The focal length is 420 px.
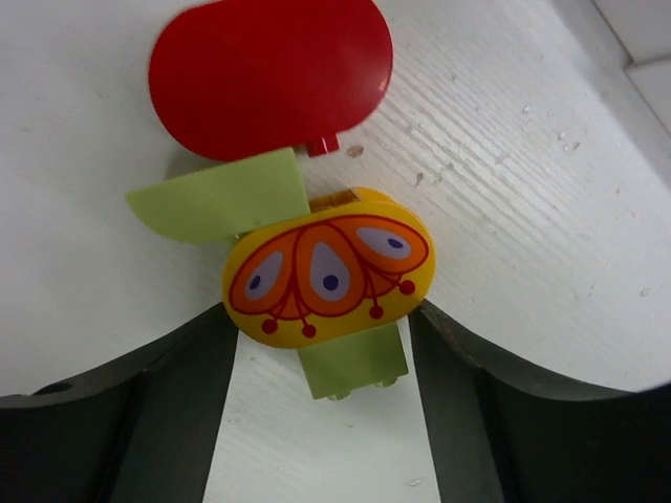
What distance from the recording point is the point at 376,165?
0.143 metres

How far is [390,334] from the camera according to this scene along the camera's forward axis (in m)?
0.127

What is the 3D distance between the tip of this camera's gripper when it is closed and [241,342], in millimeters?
35

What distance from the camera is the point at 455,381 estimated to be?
0.301ft

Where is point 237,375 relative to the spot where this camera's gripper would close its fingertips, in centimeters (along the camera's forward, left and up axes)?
(1.2, 3.4, -2.8)

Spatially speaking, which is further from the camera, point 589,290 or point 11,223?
point 589,290

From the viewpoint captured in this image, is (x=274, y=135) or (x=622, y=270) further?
(x=622, y=270)

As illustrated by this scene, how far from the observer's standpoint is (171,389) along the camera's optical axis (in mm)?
91

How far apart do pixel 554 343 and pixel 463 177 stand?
0.080m

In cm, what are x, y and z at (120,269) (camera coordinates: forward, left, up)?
(14.6, 7.7, -0.5)

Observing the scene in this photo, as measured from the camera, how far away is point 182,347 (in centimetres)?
9.9

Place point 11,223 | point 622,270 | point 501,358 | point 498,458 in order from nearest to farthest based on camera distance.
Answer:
1. point 498,458
2. point 501,358
3. point 11,223
4. point 622,270

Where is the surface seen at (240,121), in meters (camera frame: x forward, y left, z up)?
(0.106, 0.025, 0.034)

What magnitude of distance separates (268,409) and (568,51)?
0.170 metres

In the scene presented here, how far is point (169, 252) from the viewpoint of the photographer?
146 mm

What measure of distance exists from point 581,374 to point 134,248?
0.605ft

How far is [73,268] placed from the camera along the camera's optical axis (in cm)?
14.5

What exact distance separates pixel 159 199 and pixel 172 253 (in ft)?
0.133

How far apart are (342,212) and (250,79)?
4.1 cm

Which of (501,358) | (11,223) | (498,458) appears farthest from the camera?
(11,223)

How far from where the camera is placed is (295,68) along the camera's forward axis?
10.2 cm

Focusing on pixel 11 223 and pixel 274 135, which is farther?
pixel 11 223

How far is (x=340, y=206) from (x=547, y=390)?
0.220 ft

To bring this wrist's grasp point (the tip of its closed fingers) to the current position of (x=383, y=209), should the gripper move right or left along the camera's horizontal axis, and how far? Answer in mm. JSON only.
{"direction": "right", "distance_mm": 18}

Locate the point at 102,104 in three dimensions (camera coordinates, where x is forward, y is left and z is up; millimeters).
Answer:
(131, 75, 48)

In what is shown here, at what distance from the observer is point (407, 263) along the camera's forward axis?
0.119m

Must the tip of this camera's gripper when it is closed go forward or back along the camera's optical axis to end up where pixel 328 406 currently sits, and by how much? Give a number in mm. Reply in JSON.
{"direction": "forward", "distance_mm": 19}
